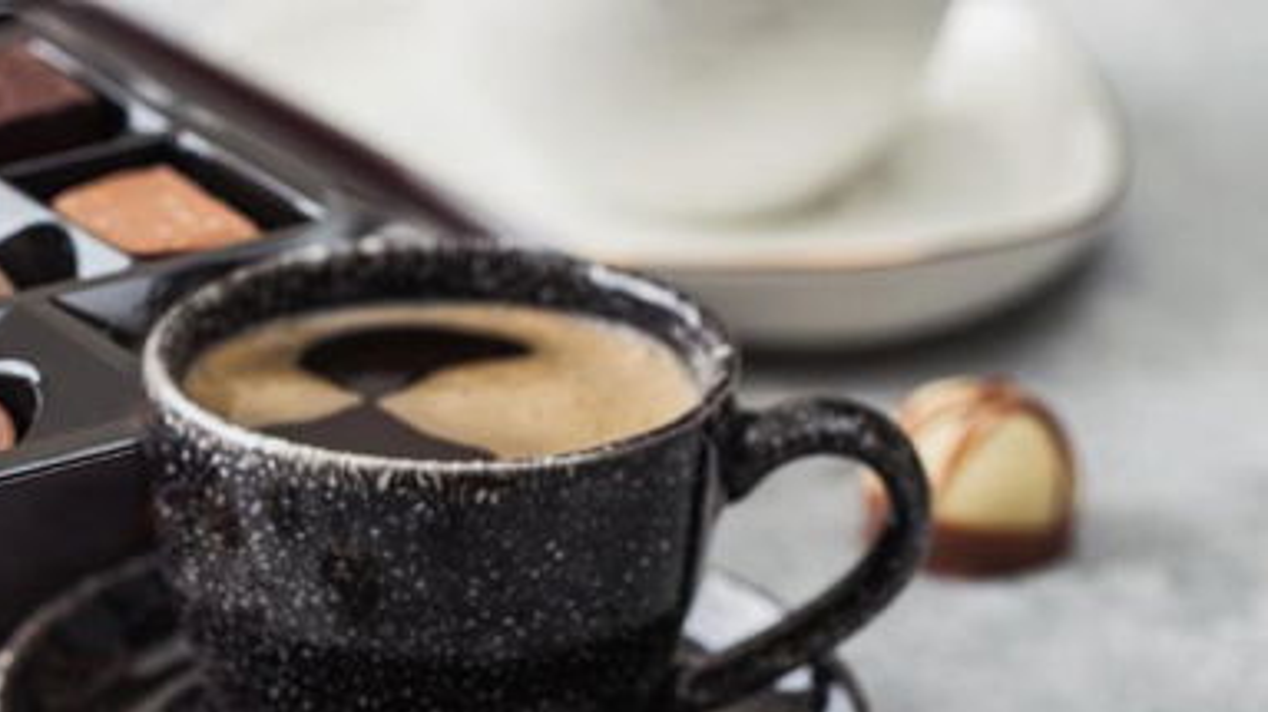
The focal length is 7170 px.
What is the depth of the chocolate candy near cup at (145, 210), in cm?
102.4
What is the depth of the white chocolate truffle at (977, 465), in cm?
99.2
